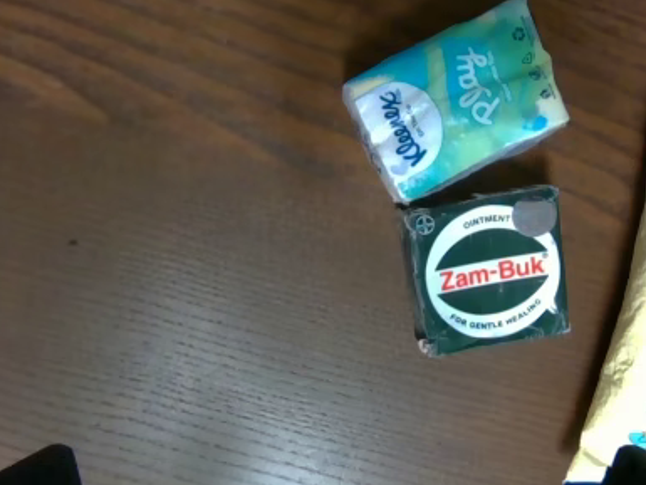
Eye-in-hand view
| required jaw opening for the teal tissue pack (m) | 0.051 |
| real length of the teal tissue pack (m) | 0.075 |
